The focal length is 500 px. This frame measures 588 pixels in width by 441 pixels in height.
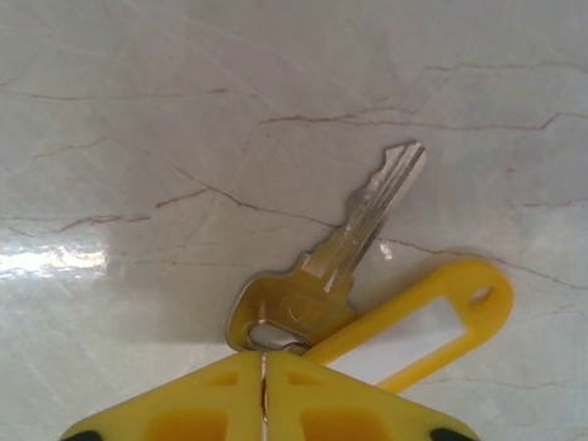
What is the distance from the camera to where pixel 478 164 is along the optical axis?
0.298ft

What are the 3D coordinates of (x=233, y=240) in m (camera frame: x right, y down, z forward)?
(-0.011, 0.004, 0.092)

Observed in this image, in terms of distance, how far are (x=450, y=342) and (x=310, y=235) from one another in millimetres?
38

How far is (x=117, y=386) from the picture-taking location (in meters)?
0.104

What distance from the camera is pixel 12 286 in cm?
9.0

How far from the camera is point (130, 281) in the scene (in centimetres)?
9.3

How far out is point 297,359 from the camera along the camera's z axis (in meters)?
0.087

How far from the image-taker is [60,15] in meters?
0.070

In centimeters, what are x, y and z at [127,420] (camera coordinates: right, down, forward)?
(-2.2, 2.7, 6.7)

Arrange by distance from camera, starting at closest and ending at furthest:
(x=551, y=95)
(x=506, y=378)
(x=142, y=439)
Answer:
1. (x=142, y=439)
2. (x=551, y=95)
3. (x=506, y=378)

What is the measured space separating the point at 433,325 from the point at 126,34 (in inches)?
3.07

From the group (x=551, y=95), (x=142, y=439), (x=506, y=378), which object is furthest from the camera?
(x=506, y=378)

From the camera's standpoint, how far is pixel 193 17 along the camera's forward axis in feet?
0.239

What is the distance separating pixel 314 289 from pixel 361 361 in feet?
0.062

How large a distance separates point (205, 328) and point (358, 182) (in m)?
0.042

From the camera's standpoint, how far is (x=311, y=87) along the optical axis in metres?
0.080

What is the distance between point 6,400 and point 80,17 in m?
0.081

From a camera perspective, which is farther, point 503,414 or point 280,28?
point 503,414

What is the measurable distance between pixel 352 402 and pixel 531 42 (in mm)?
63

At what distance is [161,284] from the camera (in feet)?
0.308

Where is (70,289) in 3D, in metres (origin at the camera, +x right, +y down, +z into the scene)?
(-0.042, 0.013, 0.092)

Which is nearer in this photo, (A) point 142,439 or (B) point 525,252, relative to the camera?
(A) point 142,439

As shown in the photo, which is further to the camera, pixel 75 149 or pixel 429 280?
pixel 429 280
